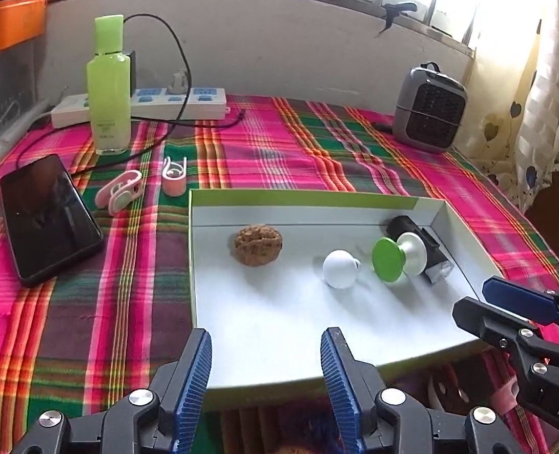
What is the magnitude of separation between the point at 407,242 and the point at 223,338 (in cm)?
15.4

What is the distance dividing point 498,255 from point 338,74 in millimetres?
481

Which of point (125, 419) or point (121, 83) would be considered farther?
point (121, 83)

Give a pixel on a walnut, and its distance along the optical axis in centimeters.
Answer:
[258,244], 20.8 centimeters

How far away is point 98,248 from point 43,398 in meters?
0.12

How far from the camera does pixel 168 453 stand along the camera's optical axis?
0.06 m

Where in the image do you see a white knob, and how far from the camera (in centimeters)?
(340, 268), 20.8 centimeters

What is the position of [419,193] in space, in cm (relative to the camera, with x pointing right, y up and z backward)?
(17.2, 4.3, -36.0)

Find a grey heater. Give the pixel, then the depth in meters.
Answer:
(430,116), 0.436 meters

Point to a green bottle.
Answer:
(108, 85)

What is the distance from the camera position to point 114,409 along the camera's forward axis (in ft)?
0.21

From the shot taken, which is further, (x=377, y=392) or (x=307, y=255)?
(x=307, y=255)

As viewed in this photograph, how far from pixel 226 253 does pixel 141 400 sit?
15.9cm

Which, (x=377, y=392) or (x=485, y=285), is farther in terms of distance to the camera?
(x=485, y=285)

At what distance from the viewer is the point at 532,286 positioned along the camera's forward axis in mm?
269

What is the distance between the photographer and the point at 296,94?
0.61 m

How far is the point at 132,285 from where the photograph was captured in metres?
0.19

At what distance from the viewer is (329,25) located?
20.96 inches

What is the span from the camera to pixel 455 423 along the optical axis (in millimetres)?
64

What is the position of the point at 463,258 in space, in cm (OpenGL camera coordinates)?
(17.3, -2.5, -26.0)

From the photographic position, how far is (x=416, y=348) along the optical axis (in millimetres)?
192

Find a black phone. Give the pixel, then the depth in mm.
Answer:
[48,215], 209 mm

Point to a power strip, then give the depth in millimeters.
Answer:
(143,105), 371 millimeters
